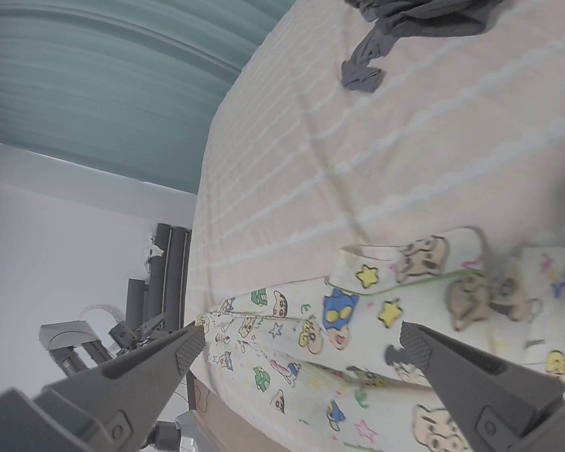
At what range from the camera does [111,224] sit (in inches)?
74.90

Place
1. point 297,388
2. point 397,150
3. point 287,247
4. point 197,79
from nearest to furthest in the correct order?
point 397,150, point 297,388, point 287,247, point 197,79

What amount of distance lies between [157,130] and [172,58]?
70.3 centimetres

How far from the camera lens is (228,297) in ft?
1.593

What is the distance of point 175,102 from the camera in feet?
4.588

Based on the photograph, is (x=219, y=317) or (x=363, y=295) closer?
(x=363, y=295)

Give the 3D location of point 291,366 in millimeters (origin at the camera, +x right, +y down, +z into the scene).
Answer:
(9, 166, 221)

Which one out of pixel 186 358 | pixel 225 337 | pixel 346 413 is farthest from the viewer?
pixel 225 337

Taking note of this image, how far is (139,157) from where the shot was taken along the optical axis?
182.5cm

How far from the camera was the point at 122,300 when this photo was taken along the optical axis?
181.3 centimetres

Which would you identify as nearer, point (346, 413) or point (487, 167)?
point (487, 167)

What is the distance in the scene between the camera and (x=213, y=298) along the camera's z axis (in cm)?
56.9

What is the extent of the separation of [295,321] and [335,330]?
3.62 inches

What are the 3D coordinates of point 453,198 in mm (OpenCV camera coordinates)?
(148, -24, 147)

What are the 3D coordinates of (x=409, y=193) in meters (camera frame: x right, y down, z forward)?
(0.125, -0.032, 0.184)

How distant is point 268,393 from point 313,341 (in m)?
0.162

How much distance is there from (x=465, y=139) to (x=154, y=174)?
2563mm

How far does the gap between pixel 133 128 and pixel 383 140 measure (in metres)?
2.069

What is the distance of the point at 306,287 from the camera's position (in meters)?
0.268

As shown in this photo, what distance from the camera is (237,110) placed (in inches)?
32.10

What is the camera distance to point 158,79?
46.64 inches

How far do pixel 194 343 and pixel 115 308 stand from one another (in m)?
2.497
